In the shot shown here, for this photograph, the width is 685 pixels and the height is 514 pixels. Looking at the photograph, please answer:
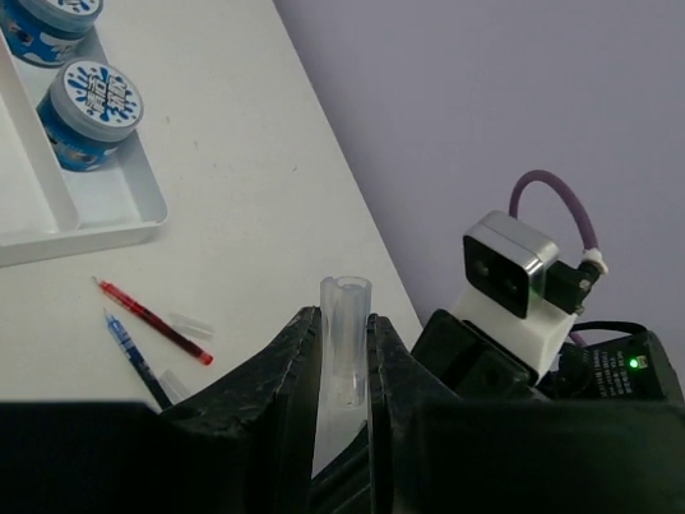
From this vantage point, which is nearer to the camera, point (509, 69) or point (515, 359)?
point (515, 359)

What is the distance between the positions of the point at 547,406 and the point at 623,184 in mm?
655

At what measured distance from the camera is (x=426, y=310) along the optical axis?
77.5 centimetres

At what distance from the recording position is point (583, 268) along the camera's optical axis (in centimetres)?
23.2

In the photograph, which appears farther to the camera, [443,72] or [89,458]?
[443,72]

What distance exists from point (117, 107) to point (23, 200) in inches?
3.97

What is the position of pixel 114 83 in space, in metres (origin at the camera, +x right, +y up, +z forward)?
(-0.182, 0.138, 0.407)

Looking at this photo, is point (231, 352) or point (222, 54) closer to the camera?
point (231, 352)

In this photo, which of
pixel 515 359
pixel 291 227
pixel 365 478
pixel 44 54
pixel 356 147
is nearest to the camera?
pixel 365 478

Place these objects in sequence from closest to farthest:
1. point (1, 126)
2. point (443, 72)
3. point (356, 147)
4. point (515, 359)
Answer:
point (515, 359) < point (1, 126) < point (443, 72) < point (356, 147)

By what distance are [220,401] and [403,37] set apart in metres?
0.726

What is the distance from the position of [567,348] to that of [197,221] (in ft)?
1.199

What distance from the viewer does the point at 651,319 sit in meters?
0.599

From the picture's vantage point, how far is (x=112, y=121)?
394 mm

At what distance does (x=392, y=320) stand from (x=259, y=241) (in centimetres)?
23.1

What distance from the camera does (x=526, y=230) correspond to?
0.235 meters

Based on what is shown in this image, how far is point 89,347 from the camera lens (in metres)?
0.387

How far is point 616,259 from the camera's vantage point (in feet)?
2.010

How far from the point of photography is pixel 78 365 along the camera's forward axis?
376 mm

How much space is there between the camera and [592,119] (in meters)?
0.600

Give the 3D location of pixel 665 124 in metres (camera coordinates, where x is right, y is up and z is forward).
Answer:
(0.369, 0.152, 0.556)

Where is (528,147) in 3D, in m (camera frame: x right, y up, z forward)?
(0.244, 0.143, 0.647)

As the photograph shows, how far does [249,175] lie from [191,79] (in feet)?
0.410
